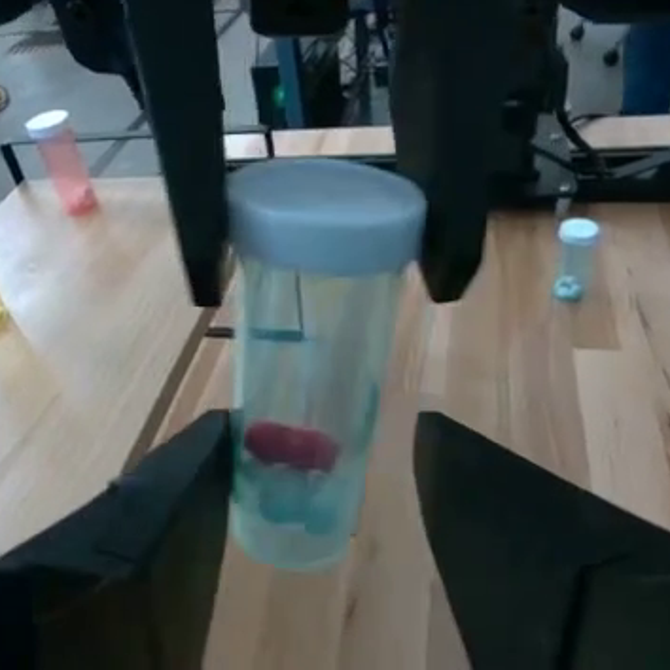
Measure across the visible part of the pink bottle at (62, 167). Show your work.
Physical span ≈ 6.6 cm
Edges: (44, 112), (78, 214)
Span in the image = √((78 − 44)² + (214 − 112)²) = 108 px
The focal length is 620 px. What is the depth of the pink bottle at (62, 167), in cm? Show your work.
Depth = focal length × physical span ÷ span in the image = 620 × 6.6 ÷ 108 = 37.9 cm
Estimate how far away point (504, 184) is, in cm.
58.5
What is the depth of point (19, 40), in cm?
440.6
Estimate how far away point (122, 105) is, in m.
3.292
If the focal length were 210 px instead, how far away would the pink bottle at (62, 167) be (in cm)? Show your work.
Depth = focal length × physical span ÷ span in the image = 210 × 6.6 ÷ 108 = 12.8 cm
